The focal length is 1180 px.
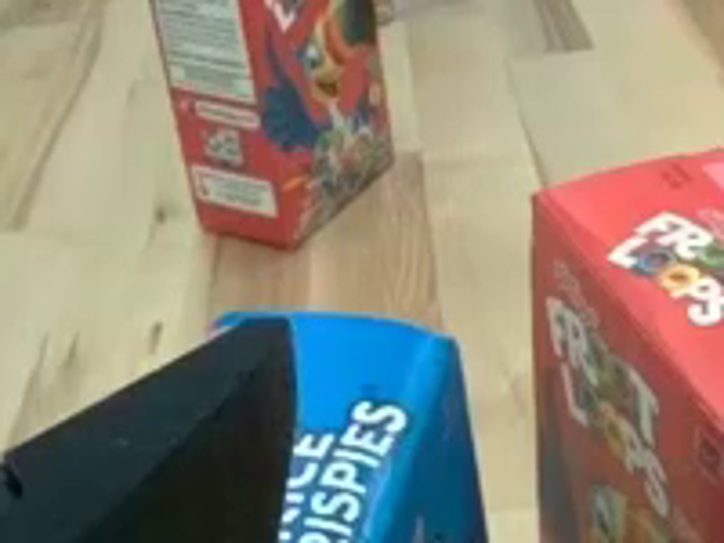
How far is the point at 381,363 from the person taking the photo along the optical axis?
180 millimetres

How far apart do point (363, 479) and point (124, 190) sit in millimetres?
356

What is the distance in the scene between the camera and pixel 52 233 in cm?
47.4

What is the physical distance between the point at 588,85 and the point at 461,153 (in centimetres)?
8.5

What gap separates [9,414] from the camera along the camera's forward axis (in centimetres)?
38.6

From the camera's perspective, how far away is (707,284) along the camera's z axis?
0.185 metres

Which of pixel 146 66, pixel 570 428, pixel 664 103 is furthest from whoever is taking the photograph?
pixel 146 66

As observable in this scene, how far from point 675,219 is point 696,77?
34.7cm

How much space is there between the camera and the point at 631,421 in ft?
0.640

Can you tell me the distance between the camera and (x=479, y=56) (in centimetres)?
57.3

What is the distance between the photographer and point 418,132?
1.684 ft

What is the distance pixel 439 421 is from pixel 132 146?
37.6cm

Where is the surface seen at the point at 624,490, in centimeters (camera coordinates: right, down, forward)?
(4.7, 3.8, 20.7)

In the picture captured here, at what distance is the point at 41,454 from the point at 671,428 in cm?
12.2

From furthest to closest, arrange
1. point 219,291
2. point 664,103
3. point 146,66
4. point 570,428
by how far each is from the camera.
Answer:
point 146,66 → point 664,103 → point 219,291 → point 570,428

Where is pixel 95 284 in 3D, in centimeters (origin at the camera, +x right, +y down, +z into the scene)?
(-9.5, 0.3, 44.1)

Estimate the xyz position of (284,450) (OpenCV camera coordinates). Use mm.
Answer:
(-6, 16, 107)

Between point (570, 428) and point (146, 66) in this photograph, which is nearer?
point (570, 428)

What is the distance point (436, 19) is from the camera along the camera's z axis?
2.018 feet

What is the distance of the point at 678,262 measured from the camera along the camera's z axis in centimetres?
19.2

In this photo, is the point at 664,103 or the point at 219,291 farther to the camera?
the point at 664,103

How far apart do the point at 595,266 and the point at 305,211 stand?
0.830ft
